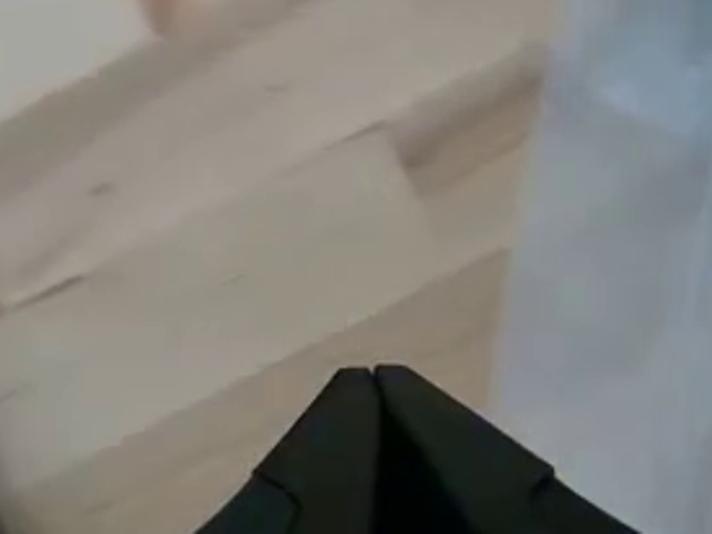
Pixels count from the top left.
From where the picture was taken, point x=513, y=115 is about 0.23 meters away.
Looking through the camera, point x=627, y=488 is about 0.24 meters away.
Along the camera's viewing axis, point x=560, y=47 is 0.23 meters out.
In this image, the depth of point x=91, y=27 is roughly 0.22 meters.
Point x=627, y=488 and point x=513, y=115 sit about 0.11 meters from each other.
